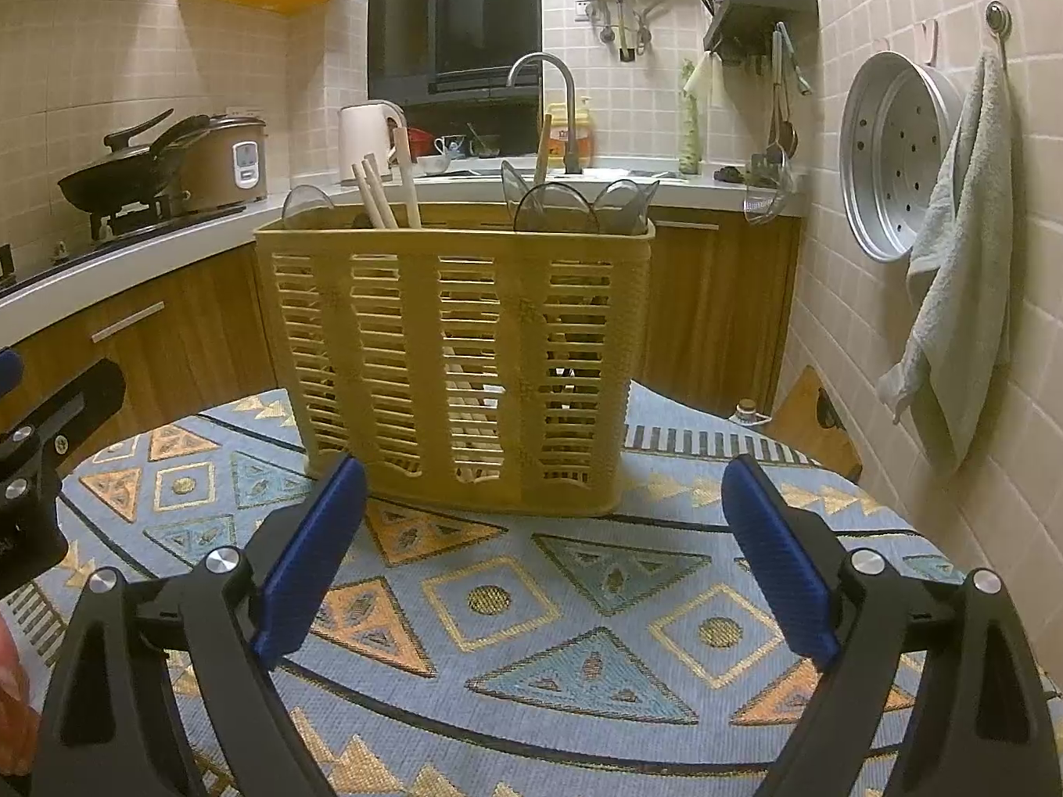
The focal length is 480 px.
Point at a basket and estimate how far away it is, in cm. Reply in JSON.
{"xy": [465, 354], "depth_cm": 21.0}
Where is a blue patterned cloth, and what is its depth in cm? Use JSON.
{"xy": [491, 680], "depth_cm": 15.3}
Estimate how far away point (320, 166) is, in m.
1.493
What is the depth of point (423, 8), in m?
1.512
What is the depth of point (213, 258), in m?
0.668
